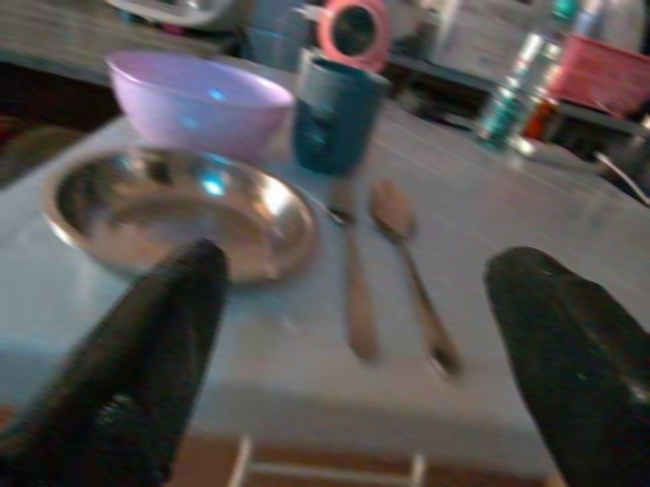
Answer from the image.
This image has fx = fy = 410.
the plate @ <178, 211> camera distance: 25.4 centimeters
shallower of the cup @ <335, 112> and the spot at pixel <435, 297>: the spot at pixel <435, 297>
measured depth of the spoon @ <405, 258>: 28.7 centimeters
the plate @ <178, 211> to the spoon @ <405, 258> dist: 15.3 centimeters
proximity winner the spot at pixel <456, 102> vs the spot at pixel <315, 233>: the spot at pixel <315, 233>
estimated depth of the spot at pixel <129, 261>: 17.9 centimeters
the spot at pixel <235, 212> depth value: 27.0 centimeters
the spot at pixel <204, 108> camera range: 27.4 centimeters
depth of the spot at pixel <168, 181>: 26.6 centimeters
